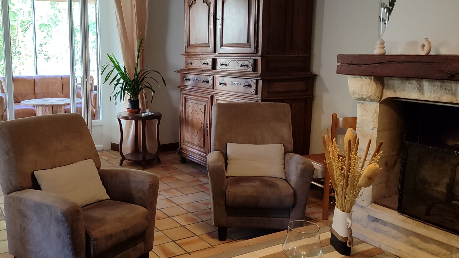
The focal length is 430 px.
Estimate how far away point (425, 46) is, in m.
2.790
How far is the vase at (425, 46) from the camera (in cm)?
280.8
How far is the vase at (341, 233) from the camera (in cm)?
213.6
